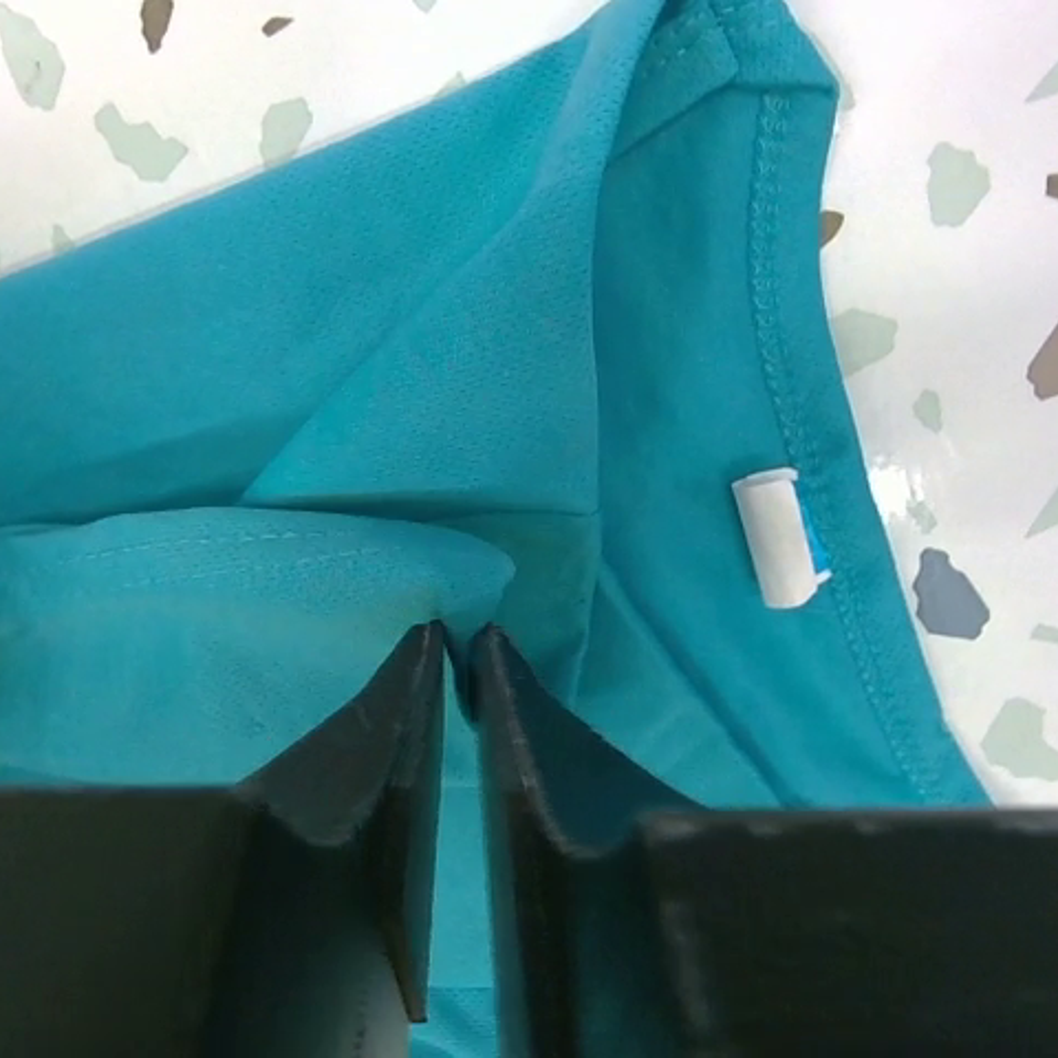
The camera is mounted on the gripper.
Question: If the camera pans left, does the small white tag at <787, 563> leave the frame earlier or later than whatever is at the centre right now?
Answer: earlier

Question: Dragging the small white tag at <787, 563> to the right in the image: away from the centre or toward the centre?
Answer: away from the centre

